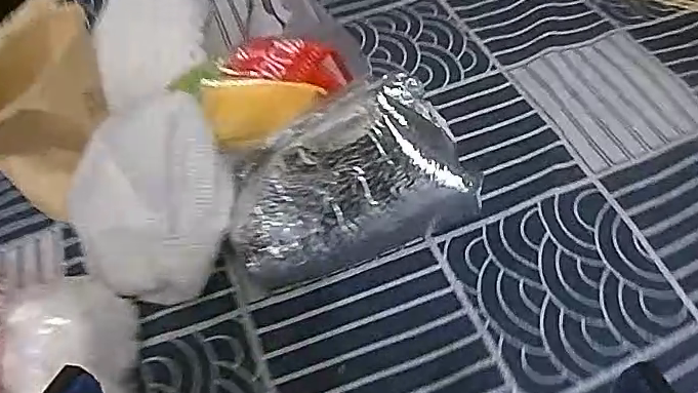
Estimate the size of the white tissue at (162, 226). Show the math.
Physical span ≈ 6.5 cm
Edges: (116, 113), (192, 297)
Span in the image = √((192 - 116)² + (297 - 113)²) = 199 px
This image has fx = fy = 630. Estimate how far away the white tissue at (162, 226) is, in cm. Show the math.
Distance = focal length × physical span / span in the image = 630 × 6.5 / 199 = 20.6 cm
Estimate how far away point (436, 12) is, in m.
0.324
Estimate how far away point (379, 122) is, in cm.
19.3
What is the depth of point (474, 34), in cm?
30.8
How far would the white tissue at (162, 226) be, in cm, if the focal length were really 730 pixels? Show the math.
Distance = focal length × physical span / span in the image = 730 × 6.5 / 199 = 23.8 cm
